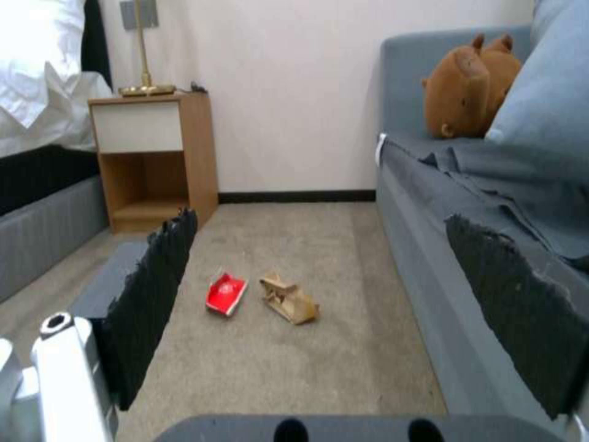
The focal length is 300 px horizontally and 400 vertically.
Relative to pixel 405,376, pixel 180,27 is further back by 79.6 cm.
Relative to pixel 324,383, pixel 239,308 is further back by 21.9 cm.
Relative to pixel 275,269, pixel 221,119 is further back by 48.4 cm.
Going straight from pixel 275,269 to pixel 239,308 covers 20.0 cm.
